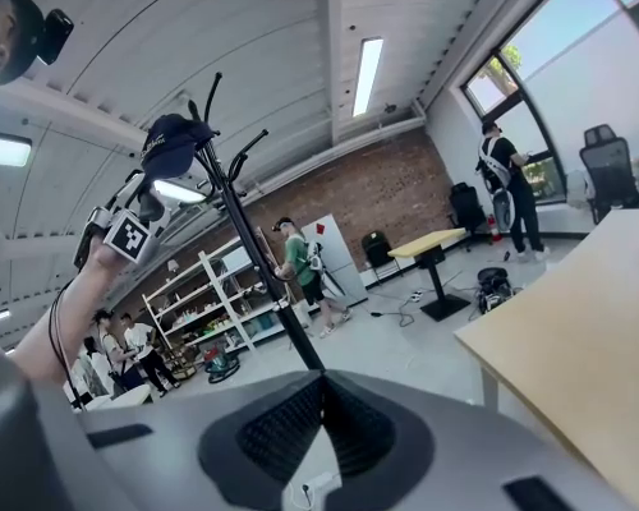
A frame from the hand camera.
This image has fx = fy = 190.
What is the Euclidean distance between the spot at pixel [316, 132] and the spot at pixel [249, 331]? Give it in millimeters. The distance from the spot at pixel [316, 132] to the spot at pixel [249, 331] is 3720 mm.
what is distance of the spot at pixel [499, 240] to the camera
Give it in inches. In this image, the depth of the spot at pixel [499, 240] is roughly 96.8 in.
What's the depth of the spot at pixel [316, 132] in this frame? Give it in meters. The spot at pixel [316, 132] has a depth from the camera of 2.950 m.
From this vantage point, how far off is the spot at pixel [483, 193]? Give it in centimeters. The depth of the spot at pixel [483, 193] is 262.5 cm.
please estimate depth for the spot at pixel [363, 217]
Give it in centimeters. Looking through the camera, the spot at pixel [363, 217] is about 350.5 cm away.
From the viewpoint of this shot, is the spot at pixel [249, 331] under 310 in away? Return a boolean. True
